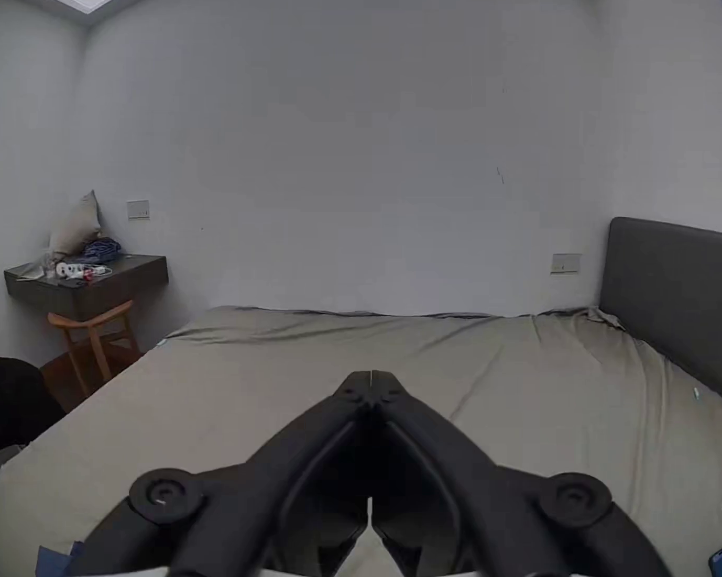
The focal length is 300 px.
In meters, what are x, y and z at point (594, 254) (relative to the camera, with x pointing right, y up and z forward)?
(1.176, 0.133, 1.195)

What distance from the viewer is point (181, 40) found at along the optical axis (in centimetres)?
98.1

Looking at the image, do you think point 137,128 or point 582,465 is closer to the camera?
point 582,465

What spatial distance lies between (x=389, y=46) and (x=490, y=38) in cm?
48.3

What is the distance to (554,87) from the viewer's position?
0.96 meters

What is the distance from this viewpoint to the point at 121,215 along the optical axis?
1299mm

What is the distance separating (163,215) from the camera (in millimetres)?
1284

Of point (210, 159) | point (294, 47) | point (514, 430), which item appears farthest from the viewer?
point (210, 159)

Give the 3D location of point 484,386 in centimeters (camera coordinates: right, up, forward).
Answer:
(36.3, -30.1, 81.7)

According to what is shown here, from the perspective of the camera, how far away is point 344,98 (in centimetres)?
106.8

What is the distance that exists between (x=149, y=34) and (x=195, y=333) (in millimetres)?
1674

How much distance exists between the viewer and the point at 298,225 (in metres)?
1.25

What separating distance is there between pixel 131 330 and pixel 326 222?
3.837 ft

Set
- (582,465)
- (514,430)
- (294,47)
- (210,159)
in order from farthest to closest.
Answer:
(210,159) → (294,47) → (514,430) → (582,465)

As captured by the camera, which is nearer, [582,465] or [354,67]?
[582,465]

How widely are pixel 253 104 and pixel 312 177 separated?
0.45m

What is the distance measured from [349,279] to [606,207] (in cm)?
134.0

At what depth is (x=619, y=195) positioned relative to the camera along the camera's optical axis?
108.7 cm

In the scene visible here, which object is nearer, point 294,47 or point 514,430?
point 514,430

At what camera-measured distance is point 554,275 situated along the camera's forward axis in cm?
124.4

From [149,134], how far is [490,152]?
1.69 meters

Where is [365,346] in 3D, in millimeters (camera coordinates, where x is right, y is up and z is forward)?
(15, -212, 1077)

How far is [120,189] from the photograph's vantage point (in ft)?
4.11
